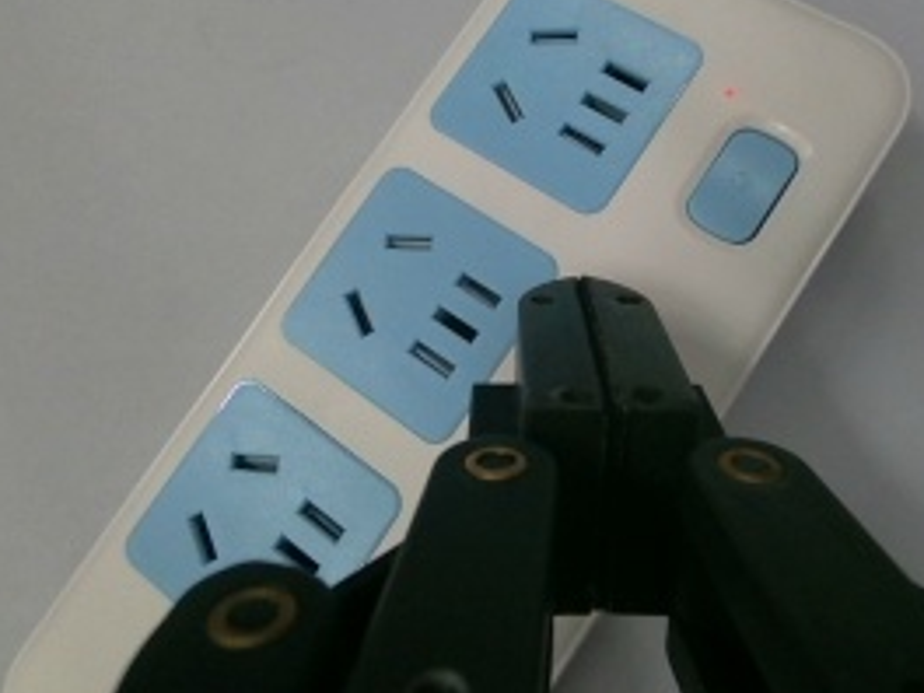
how long the blue switch is in millimetres? Just the number.
17

Find the true width of the blue switch. Report lengths in millimetres. Just the number.
10

Camera distance of the strip in millimetres? Just the number.
117

